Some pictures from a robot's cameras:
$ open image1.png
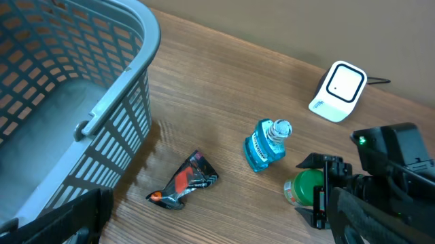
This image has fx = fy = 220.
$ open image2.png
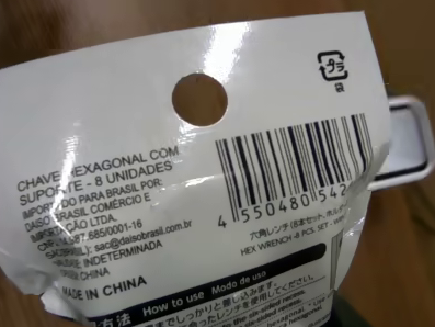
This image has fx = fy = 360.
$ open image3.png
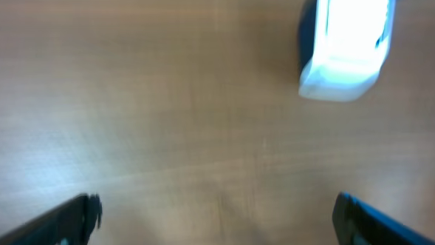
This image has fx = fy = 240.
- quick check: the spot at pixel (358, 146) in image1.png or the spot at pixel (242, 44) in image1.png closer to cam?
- the spot at pixel (358, 146) in image1.png
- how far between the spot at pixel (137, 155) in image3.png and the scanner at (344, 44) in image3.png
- 0.267 m
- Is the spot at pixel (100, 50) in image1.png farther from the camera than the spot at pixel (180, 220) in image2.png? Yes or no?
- yes
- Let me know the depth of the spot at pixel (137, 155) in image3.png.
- 0.268 m
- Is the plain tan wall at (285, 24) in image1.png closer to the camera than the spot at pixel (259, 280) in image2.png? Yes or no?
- no
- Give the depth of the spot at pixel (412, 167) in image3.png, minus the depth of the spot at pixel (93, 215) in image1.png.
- 0.225 m
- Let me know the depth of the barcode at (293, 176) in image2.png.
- 0.067 m
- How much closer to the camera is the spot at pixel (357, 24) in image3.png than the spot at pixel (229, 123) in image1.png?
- 0.256 m
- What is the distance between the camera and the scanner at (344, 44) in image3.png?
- 0.274 m
